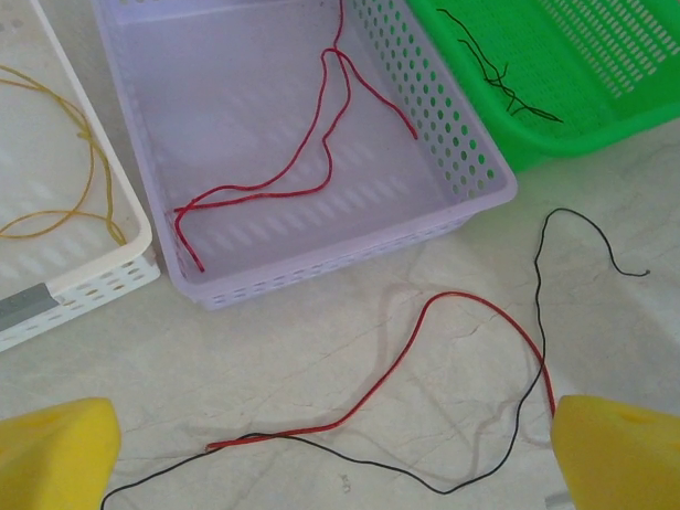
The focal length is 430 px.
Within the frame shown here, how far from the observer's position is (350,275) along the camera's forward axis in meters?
0.363

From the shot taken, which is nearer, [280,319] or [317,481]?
[317,481]

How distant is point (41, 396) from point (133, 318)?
0.076 meters

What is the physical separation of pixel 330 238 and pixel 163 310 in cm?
14.4

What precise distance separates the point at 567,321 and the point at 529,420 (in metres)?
0.097

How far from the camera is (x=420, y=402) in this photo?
0.334m

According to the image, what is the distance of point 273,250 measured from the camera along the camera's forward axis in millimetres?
356

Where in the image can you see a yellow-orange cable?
(95, 170)

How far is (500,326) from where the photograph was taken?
1.214ft

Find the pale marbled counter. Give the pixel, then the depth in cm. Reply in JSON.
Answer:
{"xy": [317, 322], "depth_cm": 34.3}

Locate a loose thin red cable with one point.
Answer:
(392, 369)

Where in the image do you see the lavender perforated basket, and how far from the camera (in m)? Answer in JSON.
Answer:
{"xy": [470, 168], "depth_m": 0.361}

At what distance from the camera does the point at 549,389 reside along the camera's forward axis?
0.354 metres

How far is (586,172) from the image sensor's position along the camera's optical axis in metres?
0.454

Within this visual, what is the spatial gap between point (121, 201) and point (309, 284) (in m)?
0.166

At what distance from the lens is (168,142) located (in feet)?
1.234

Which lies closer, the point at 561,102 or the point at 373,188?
the point at 373,188

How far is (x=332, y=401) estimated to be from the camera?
1.058 feet

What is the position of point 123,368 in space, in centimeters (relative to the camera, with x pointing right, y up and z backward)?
(-15.5, -8.1, -30.5)

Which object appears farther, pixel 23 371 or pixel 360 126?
pixel 360 126

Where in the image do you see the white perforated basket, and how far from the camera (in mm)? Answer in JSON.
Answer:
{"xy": [96, 289], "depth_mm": 282}

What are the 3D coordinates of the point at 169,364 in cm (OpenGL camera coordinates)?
(-12.4, -8.0, -31.1)
